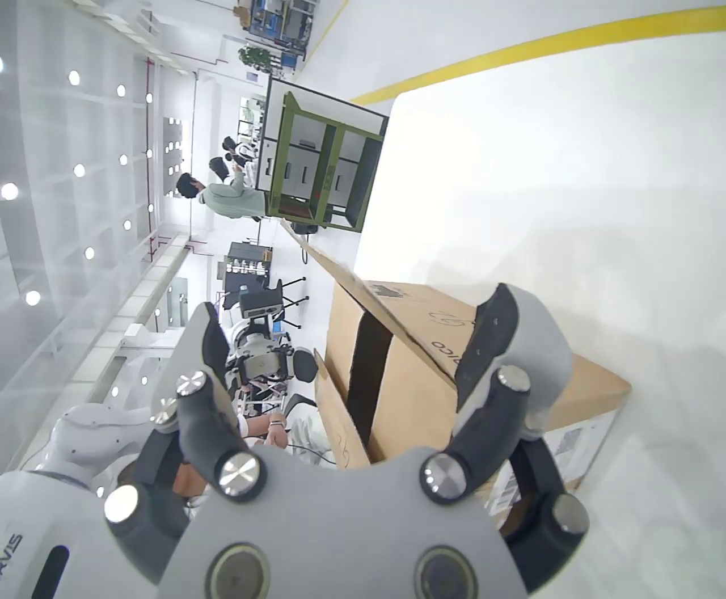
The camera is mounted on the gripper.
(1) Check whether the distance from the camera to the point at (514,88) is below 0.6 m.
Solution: Yes
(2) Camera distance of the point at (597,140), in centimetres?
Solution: 22.8 cm
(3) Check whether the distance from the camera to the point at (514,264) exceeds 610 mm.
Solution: No
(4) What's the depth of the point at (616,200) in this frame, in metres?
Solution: 0.216 m
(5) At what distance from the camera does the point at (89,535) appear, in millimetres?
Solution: 316 mm
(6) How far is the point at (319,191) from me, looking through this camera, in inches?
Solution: 75.5 in
